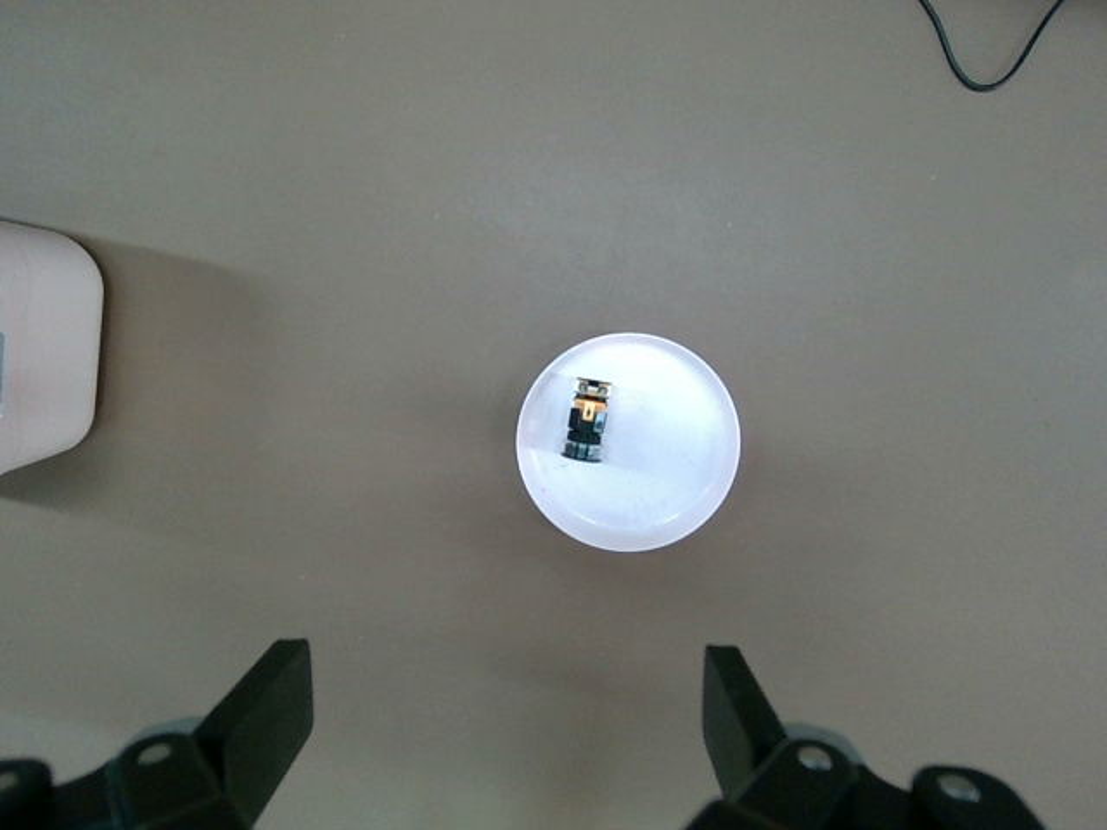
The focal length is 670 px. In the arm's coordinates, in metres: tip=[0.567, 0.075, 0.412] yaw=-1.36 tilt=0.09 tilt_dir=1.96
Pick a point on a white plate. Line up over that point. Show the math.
White plate: pixel (663, 476)
Where the gripper would land: (583, 427)
Offset right in the picture: about 0.067 m
Offset up in the picture: about -0.046 m
Picture right, in the arm's axes = (cos(yaw), sin(yaw)) = (cos(-1.36), sin(-1.36)) = (0.209, -0.978)
Picture up, in the arm's axes = (-sin(yaw), cos(yaw)) = (0.978, 0.209)
Move = offset right * picture right + offset up * picture up = 0.067 * (0.209, -0.978) + (-0.046) * (0.978, 0.209) = (-0.031, -0.075) m
Goal = tip + move = (0.567, 0.075) + (-0.031, -0.075) = (0.536, 0.000) m
Length of the move = sqrt((-0.031)^2 + (-0.075)^2) = 0.081 m
Lined up before moving (within 0.02 m)? 0.081 >= 0.02, so no
